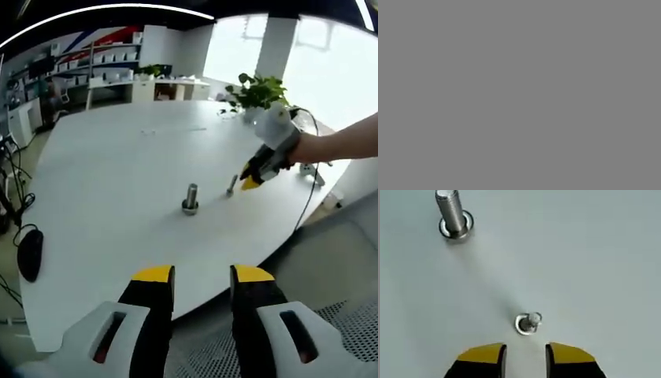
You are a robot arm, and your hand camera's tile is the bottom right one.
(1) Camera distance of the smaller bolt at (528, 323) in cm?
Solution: Estimated at 16.7 centimetres.
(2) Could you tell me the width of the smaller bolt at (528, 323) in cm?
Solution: It measures about 2.4 centimetres.
